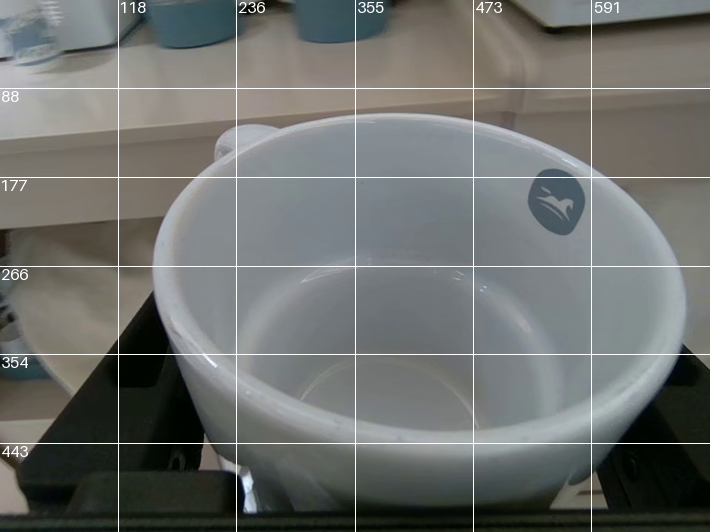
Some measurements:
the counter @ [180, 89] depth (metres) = 0.50
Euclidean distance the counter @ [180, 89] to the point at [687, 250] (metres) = 0.69
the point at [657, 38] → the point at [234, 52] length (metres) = 0.47
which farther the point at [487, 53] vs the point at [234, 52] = point at [234, 52]
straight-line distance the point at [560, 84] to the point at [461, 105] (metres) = 0.10
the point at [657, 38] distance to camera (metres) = 0.51
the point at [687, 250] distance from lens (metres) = 0.67
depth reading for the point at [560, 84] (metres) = 0.44
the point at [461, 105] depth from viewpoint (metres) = 0.43
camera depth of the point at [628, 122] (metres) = 0.45
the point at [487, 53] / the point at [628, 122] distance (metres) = 0.14
